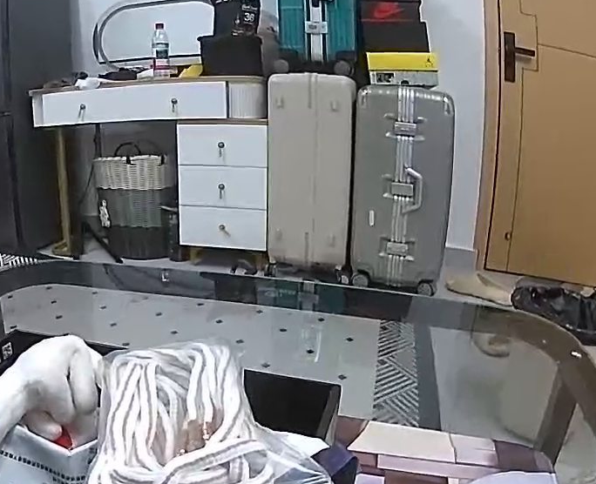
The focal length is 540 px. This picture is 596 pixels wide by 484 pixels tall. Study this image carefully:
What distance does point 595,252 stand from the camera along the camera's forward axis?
2250mm

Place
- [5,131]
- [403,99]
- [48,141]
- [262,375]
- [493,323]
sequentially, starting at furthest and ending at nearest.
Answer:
[48,141]
[5,131]
[403,99]
[493,323]
[262,375]

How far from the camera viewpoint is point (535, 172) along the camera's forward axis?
2223mm

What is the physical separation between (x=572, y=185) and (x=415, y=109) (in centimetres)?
96.2

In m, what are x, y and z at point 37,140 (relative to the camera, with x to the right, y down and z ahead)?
(-1.108, -0.486, 2.133)

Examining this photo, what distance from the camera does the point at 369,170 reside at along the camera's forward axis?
1855 mm

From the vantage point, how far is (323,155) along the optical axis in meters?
1.884

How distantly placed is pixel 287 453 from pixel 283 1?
1889mm

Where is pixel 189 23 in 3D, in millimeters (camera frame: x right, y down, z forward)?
(-421, -972, 2185)

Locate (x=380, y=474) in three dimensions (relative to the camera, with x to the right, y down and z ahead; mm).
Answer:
(51, 127, 280)

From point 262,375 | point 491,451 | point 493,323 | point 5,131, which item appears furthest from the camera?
point 5,131

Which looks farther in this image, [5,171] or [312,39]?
[5,171]

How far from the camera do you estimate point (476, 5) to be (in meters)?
2.085

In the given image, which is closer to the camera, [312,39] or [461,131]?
[312,39]

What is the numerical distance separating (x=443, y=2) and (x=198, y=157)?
1268mm

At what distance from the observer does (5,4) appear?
187.4 centimetres

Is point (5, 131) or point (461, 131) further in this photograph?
point (461, 131)

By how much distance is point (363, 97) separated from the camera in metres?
1.819

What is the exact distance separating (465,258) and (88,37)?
2016mm

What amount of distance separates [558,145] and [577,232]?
1.298ft

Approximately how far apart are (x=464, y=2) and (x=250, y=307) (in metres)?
2.030

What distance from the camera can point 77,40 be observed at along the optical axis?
2334 mm

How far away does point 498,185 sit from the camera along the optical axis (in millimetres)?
2268
